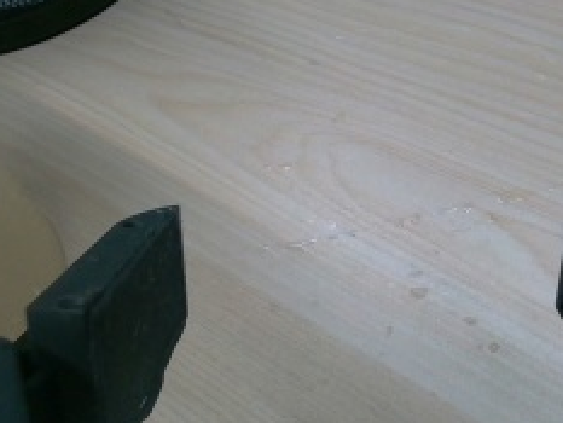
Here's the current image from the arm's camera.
> camera to the spot at pixel (257, 392) distance pls
a: 167mm
b: 250mm
a
> how far away is the spot at pixel (30, 73) from the spot at pixel (257, 392)
a: 212mm
b: 454mm
a
> Who's closer to the camera, the spot at pixel (30, 73) or the spot at pixel (317, 206)?
a: the spot at pixel (317, 206)
b: the spot at pixel (30, 73)
a
